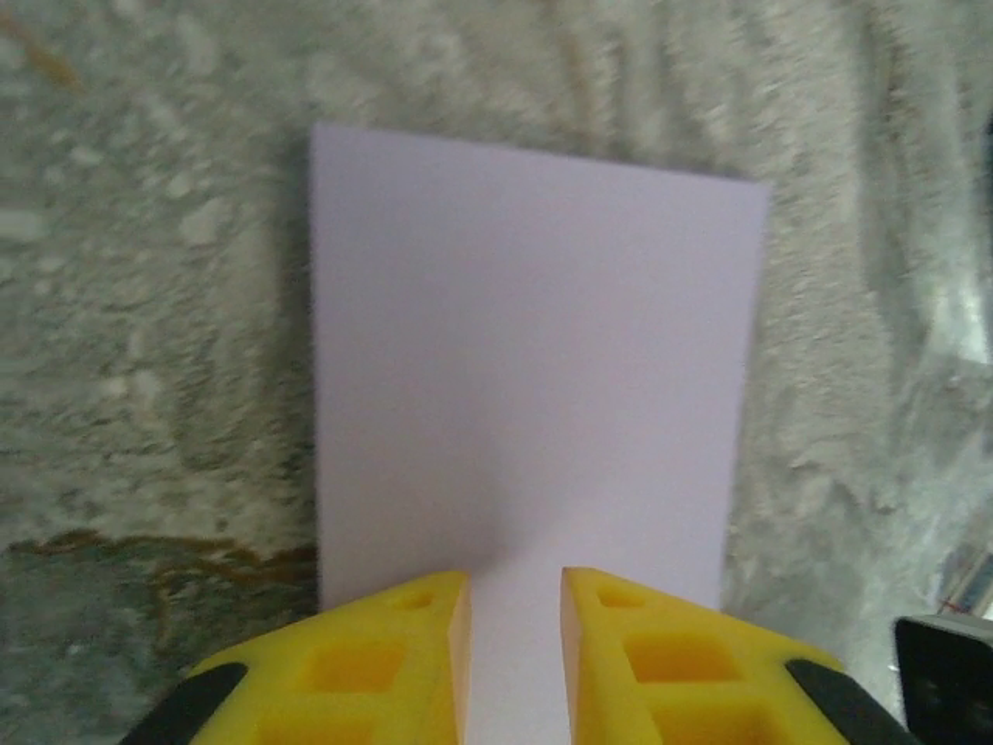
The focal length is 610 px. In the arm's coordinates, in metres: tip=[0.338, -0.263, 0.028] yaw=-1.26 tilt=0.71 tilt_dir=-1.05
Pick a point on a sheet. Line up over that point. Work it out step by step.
Sheet: pixel (528, 357)
Where the gripper would land: (473, 572)
Gap right in the image ≈ 0.011 m
Gap up in the image ≈ 0.035 m
Image right, in the arm's axes = (cos(yaw), sin(yaw)) = (cos(-1.26), sin(-1.26)) = (0.306, -0.952)
Image up, in the arm's axes = (-sin(yaw), cos(yaw)) = (0.952, 0.306)
Move = gap right × image right + gap up × image up = 0.011 × (0.306, -0.952) + 0.035 × (0.952, 0.306) = (0.037, 0.000) m
New position = tip + move = (0.338, -0.263) + (0.037, 0.000) = (0.375, -0.263) m
Distance to move = √(0.037² + 0.000²) = 0.037 m
Lined up before the move (within 0.02 m)? 0.037 ≥ 0.02, so no
